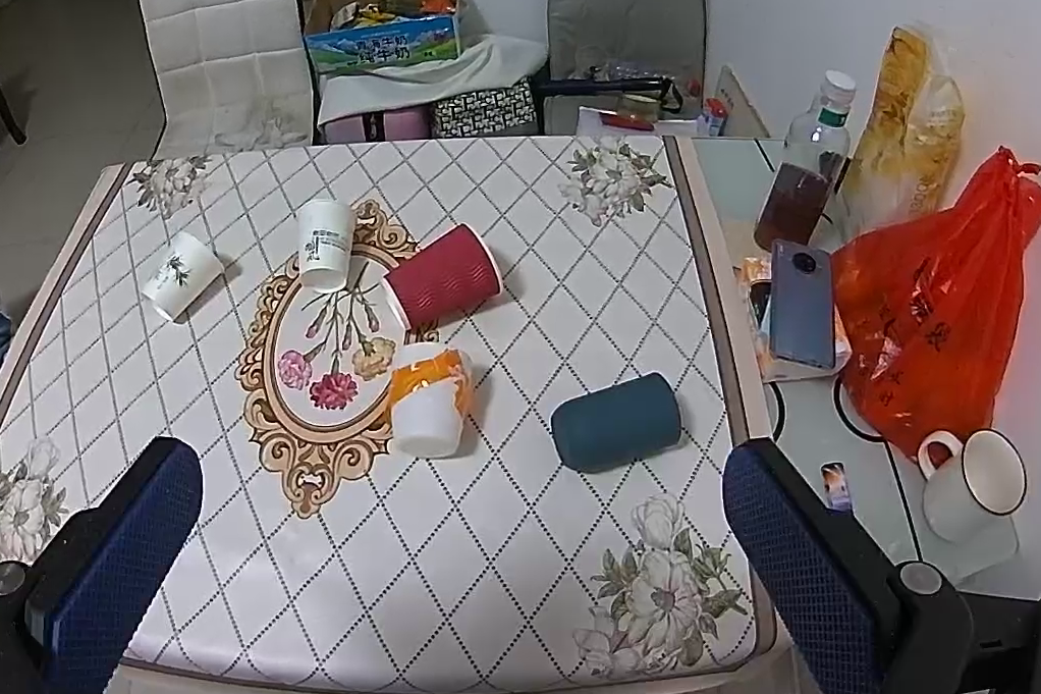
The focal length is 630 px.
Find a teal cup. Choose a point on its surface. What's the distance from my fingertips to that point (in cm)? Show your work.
Where the fingertips would meet: pixel (466, 433), depth: about 12.9 cm
Teal cup: pixel (617, 422), depth: about 51.1 cm
Forward = object depth - fingertip depth = 51.1 - 12.9 = 38.2 cm
Right of the fingertips: about 13.2 cm
Down from the fingertips: about 10.1 cm
Straight-line distance = sqrt(forward^2 + right^2 + down^2) = sqrt(38.2^2 + 13.2^2 + 10.1^2) = 41.7 cm
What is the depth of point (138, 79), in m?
2.496
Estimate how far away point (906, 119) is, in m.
0.554
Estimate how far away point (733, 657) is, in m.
0.409
